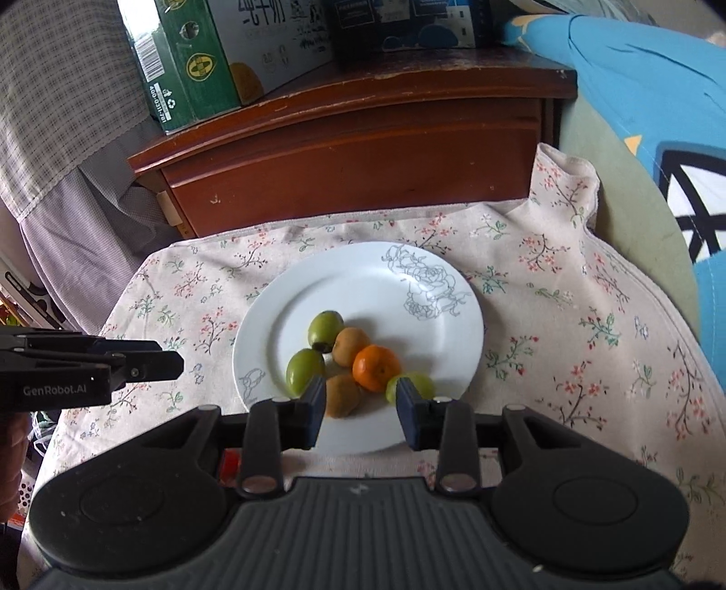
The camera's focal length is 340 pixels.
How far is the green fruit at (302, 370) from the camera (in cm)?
25.1
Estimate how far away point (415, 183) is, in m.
0.334
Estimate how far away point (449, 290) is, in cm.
27.2
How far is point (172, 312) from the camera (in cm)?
35.9
